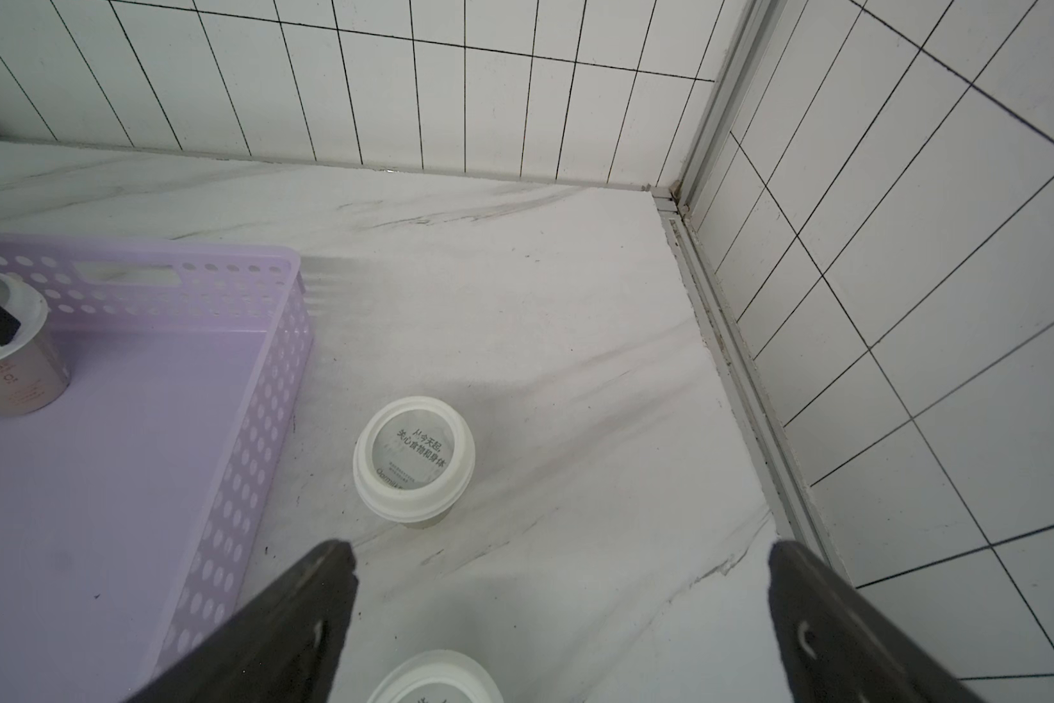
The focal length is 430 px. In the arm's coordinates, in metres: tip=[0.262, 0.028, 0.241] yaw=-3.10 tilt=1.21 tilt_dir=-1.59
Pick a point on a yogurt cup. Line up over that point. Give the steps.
Yogurt cup: at (413, 461)
Spot straight below the gripper: (503, 675)
Offset right in the image ≈ -0.069 m
Offset up in the image ≈ 0.092 m
Image right, in the arm's axes = (cos(yaw), sin(yaw)) = (cos(-3.10), sin(-3.10)) = (-0.999, -0.042)
Image up, in the arm's axes = (-sin(yaw), cos(yaw)) = (0.042, -0.999)
Move = offset right · image right + offset up · image up = -0.069 · (-0.999, -0.042) + 0.092 · (0.042, -0.999) = (0.073, -0.089) m
Target = tip + move = (0.262, 0.028) + (0.073, -0.089) = (0.335, -0.061) m
Length of the move = √(0.073² + (-0.089)²) = 0.115 m
Lined up before moving (within 0.02 m)? 0.115 ≥ 0.02, so no
